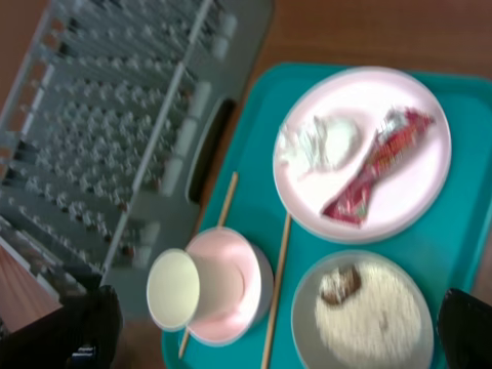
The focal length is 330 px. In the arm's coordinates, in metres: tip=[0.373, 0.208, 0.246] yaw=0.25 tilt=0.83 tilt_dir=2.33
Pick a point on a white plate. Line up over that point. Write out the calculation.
White plate: pixel (361, 91)
Spot straight below the gripper: (404, 286)
Gap right in the image: about -0.027 m
Gap up in the image: about 0.203 m
Image right, in the arm's axes = (cos(yaw), sin(yaw)) = (cos(0.25), sin(0.25)) = (0.969, 0.247)
Image up, in the arm's axes = (-sin(yaw), cos(yaw)) = (-0.247, 0.969)
Move = gap right * image right + gap up * image up = -0.027 * (0.969, 0.247) + 0.203 * (-0.247, 0.969) = (-0.076, 0.190) m
Target = tip + move = (0.373, 0.208) + (-0.076, 0.190) = (0.297, 0.398) m
Length of the move = sqrt((-0.076)^2 + 0.190^2) = 0.205 m
Lined up before moving (within 0.02 m)? 0.205 >= 0.02, so no
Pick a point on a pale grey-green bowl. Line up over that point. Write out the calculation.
Pale grey-green bowl: pixel (312, 344)
Spot straight below the gripper: (404, 286)
Gap right in the image: about -0.087 m
Gap up in the image: about -0.054 m
Image right, in the arm's axes = (cos(yaw), sin(yaw)) = (cos(0.25), sin(0.25)) = (0.969, 0.247)
Image up, in the arm's axes = (-sin(yaw), cos(yaw)) = (-0.247, 0.969)
Move = gap right * image right + gap up * image up = -0.087 * (0.969, 0.247) + (-0.054) * (-0.247, 0.969) = (-0.071, -0.074) m
Target = tip + move = (0.373, 0.208) + (-0.071, -0.074) = (0.302, 0.134) m
Length of the move = sqrt((-0.071)^2 + (-0.074)^2) = 0.103 m
Lined up before moving (within 0.02 m)? 0.103 >= 0.02, so no
